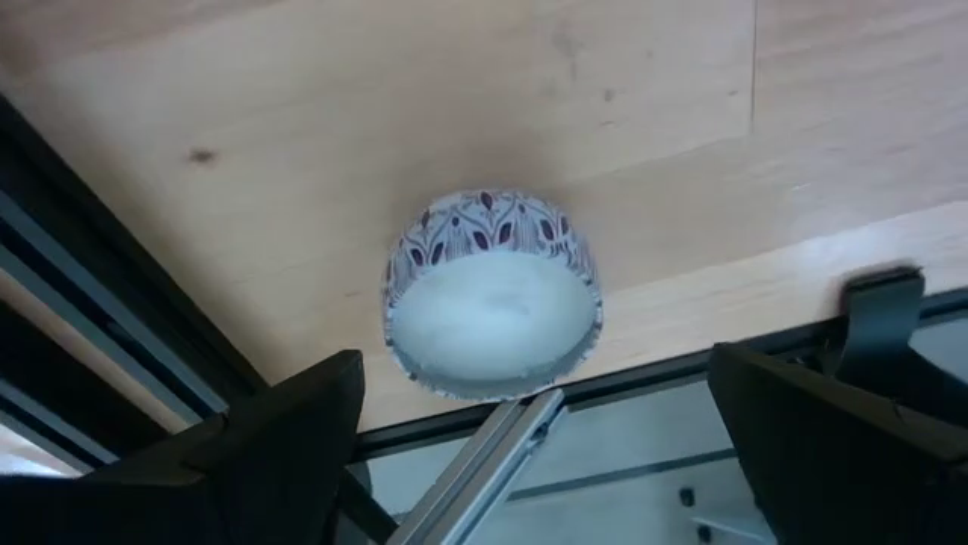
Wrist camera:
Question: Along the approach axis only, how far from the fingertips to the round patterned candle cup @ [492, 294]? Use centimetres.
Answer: 2.4 centimetres more.

